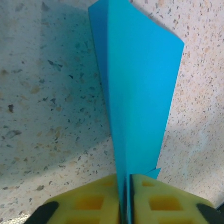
Fingertips to the paper plane at 137,81, what's the distance in cm? Tell me briefly.
Distance from the claw tips to the paper plane at 137,81 is estimated at 5.7 centimeters.
